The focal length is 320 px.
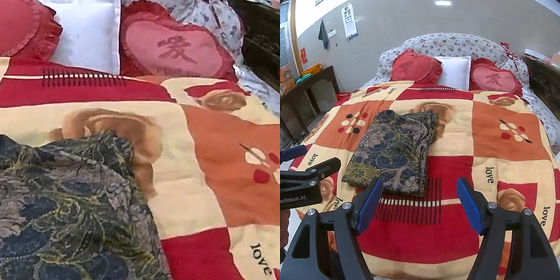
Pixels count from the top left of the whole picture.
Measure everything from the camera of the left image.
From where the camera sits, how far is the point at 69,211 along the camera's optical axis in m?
0.308

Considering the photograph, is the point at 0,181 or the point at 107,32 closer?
the point at 0,181

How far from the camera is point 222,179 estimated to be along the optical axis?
486 millimetres

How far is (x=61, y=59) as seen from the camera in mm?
842

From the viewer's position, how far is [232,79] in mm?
1054

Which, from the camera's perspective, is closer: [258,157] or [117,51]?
[258,157]

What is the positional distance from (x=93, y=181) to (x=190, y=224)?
0.431ft

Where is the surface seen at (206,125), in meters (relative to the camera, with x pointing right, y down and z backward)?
(0.115, -0.028, -0.540)

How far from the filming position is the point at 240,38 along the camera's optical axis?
1.241 m

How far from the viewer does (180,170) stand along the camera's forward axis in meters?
0.443

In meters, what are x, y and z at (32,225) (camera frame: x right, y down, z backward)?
(-0.105, 0.083, -0.289)

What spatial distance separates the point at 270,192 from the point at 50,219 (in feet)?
1.221

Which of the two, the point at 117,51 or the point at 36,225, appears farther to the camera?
the point at 117,51

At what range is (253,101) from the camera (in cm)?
72.1

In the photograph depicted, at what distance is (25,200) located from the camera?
31.2cm

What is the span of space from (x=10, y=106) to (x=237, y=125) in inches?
16.33

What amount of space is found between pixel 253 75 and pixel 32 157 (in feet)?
3.606
